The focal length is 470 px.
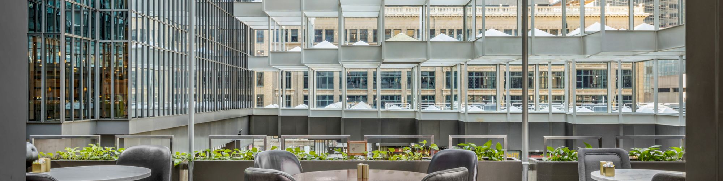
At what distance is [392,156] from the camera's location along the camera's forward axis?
6734 millimetres

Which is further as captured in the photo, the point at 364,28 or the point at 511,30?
the point at 364,28

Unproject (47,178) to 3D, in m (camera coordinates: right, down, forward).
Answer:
(-2.43, 0.68, 3.64)

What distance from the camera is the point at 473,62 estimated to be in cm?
1772

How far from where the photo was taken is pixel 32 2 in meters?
12.3

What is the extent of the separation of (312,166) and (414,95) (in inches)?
569

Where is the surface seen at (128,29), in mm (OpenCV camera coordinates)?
(-7377, -1920, 14891)

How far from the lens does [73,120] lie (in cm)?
1302

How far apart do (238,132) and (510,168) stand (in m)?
21.2

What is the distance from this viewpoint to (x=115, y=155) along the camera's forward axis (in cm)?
720

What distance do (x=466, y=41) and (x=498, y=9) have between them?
288 cm

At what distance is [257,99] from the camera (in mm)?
29078

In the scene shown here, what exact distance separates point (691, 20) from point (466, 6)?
17.1 m

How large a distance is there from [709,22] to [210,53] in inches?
905

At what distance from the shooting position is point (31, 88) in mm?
12320

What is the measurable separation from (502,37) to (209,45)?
1468 centimetres

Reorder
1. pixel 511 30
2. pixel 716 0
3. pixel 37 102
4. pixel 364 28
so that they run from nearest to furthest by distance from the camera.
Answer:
pixel 716 0 → pixel 37 102 → pixel 511 30 → pixel 364 28

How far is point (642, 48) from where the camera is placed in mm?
11852

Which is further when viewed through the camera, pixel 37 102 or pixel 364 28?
pixel 364 28

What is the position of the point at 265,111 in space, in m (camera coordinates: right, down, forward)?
(-5.55, 1.21, 27.25)

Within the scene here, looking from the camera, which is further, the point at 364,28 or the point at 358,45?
the point at 364,28

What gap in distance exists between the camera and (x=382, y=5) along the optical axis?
16375 mm

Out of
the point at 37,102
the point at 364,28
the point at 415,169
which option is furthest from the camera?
the point at 364,28
